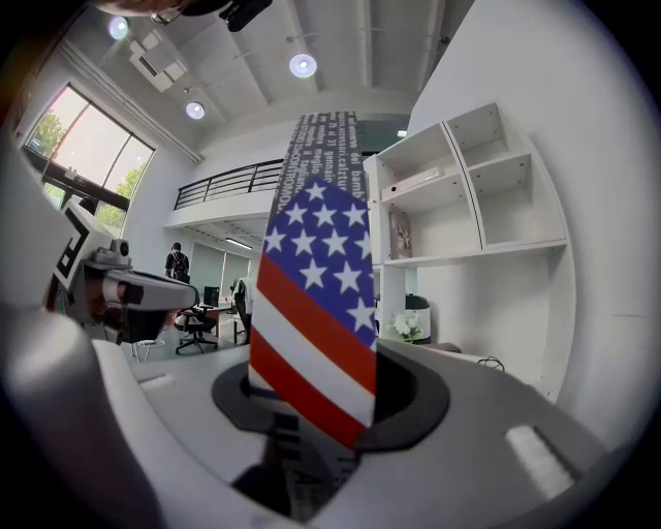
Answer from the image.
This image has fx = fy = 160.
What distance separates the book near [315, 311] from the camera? It's 5.5 cm away.
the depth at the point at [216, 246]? About 533.6 cm.
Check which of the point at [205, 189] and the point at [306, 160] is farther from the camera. The point at [205, 189] is further.
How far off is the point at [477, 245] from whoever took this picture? 39.7 cm.
